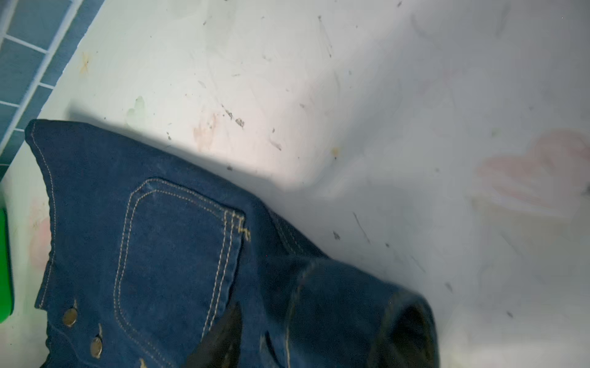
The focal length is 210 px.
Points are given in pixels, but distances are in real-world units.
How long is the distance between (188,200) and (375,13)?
0.535 feet

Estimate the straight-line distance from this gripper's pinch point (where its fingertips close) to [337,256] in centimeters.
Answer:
3.7

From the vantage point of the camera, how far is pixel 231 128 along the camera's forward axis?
0.515ft

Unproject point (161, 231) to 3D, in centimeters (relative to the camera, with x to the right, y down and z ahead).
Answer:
(-10.9, 3.1, 16.6)

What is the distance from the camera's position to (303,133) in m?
0.132

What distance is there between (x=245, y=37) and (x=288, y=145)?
0.086 meters

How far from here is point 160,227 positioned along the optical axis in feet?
0.548

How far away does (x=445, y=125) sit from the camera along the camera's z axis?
0.100 meters

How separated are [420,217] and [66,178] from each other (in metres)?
0.349

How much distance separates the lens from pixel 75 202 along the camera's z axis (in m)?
0.229

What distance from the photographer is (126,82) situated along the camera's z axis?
22.0 centimetres

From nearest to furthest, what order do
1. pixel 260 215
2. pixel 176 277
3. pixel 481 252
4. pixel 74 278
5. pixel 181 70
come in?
pixel 481 252
pixel 260 215
pixel 176 277
pixel 181 70
pixel 74 278

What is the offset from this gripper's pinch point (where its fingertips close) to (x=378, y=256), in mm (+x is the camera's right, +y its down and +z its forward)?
(43, -17, 16)

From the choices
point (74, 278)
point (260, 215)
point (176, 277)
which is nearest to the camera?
point (260, 215)

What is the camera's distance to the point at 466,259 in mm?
95

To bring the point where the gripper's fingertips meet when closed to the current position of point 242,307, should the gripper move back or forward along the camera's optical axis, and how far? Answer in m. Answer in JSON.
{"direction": "forward", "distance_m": 0.036}

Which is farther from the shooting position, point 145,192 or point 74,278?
point 74,278

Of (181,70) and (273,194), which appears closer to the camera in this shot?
(273,194)

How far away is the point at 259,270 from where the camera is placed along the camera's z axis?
0.117 meters

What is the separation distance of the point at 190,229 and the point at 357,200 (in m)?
0.120

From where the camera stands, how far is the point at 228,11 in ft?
0.527

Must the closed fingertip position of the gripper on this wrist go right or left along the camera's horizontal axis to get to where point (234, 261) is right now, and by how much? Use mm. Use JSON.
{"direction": "left", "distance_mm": 41}

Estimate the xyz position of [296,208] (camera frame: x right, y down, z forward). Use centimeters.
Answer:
(-0.1, 1.1, 13.3)

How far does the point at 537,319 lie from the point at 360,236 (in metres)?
0.075

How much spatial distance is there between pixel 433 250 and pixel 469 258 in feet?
0.046

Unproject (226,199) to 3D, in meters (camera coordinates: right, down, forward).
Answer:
(-0.047, 0.006, 0.139)

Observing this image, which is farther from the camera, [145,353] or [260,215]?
[145,353]
